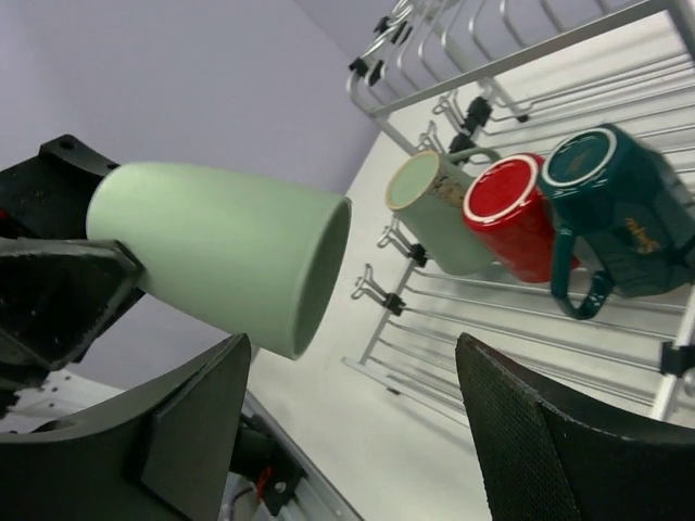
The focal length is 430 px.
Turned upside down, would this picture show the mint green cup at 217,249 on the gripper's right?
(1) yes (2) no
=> 1
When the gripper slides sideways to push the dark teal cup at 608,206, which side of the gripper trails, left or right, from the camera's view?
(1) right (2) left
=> 2
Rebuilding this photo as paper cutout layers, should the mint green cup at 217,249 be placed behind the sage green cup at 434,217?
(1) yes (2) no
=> 2
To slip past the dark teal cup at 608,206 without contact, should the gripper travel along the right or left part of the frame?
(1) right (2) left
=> 2
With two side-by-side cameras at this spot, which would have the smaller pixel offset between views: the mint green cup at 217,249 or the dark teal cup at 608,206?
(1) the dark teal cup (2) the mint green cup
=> 1
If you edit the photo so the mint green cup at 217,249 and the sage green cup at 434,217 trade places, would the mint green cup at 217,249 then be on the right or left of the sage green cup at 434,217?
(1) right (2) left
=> 1
